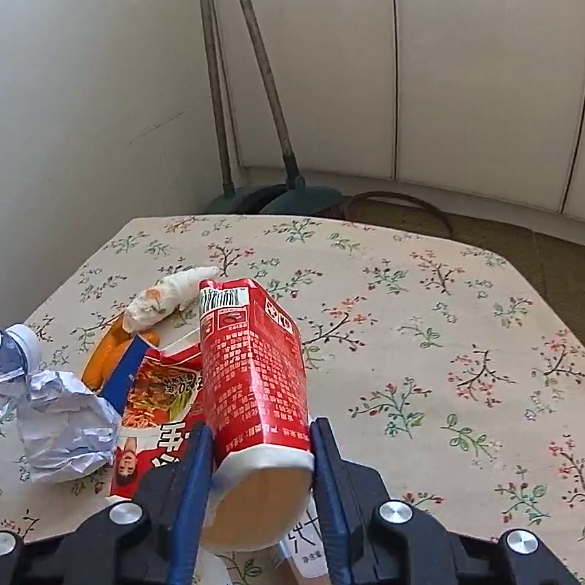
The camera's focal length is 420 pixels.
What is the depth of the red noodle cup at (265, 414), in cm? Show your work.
True span ≈ 2.9 cm
Endpoints: (205, 415), (307, 414)
Span in the image = √((307 − 205)² + (415 − 414)²) = 102 px
Distance from the camera = focal length × true span ÷ span in the image = 420 × 2.9 ÷ 102 = 11.9 cm
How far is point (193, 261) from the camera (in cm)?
41.5
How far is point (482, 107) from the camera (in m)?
0.67
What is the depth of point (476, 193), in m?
0.82
